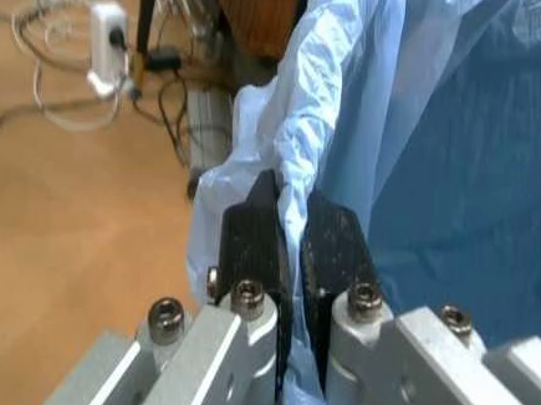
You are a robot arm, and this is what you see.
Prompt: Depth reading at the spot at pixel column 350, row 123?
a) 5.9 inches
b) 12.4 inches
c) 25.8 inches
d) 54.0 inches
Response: a) 5.9 inches

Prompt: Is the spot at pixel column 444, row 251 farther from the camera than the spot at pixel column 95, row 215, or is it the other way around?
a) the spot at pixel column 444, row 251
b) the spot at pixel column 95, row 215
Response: b) the spot at pixel column 95, row 215

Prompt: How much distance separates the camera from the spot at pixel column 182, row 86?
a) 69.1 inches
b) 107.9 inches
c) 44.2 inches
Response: c) 44.2 inches

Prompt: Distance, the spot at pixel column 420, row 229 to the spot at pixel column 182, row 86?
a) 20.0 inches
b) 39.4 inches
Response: b) 39.4 inches

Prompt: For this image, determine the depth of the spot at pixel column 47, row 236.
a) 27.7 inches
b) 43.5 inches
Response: a) 27.7 inches

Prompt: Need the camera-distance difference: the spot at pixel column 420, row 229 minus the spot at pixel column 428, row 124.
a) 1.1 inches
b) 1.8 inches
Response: a) 1.1 inches

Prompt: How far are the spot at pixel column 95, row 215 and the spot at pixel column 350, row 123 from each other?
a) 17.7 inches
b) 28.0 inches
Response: b) 28.0 inches

